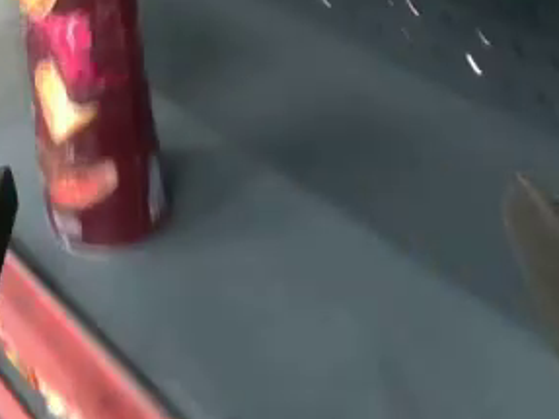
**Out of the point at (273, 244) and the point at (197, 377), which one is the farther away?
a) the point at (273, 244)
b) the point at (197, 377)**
a)

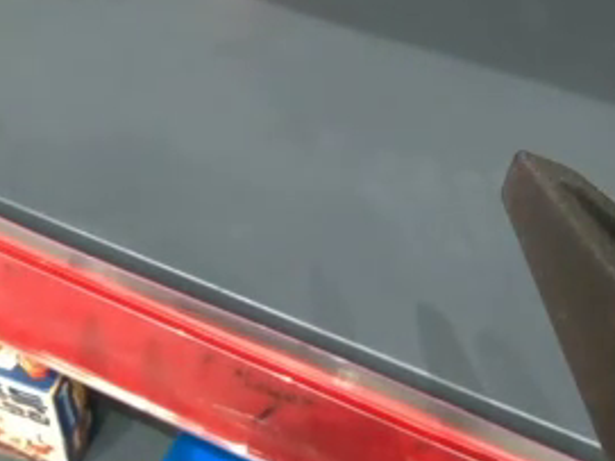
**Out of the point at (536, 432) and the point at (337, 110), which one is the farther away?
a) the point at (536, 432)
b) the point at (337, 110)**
b)

